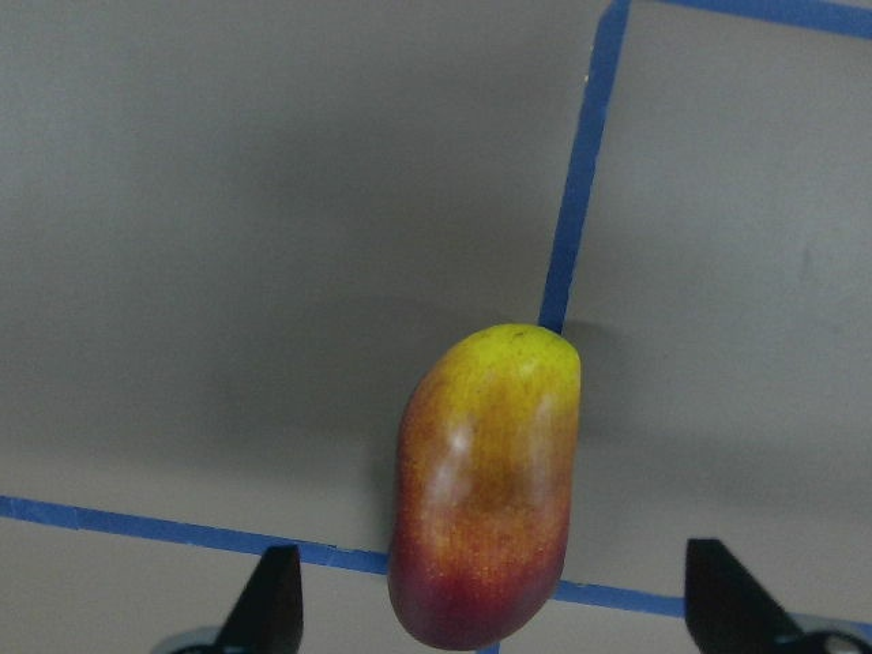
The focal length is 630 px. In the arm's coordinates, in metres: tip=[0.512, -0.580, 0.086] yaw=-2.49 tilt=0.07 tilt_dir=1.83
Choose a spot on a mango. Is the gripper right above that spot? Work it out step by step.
Mango: at (488, 425)
Going straight down, the gripper lands at: (483, 498)
Error right in the picture ≈ 0.002 m
Error up in the picture ≈ 0.022 m
Picture right, in the arm's axes = (cos(yaw), sin(yaw)) = (cos(-2.49), sin(-2.49)) = (-0.795, -0.606)
Picture up, in the arm's axes = (-sin(yaw), cos(yaw)) = (0.606, -0.795)
Move = error right × picture right + error up × picture up = 0.002 × (-0.795, -0.606) + 0.022 × (0.606, -0.795) = (0.012, -0.019) m
Goal = tip + move = (0.512, -0.580) + (0.012, -0.019) = (0.524, -0.599) m
Distance to move = √(0.012² + (-0.019)²) = 0.022 m
Lined up (within 0.02 m)? 0.022 ≥ 0.02, so no
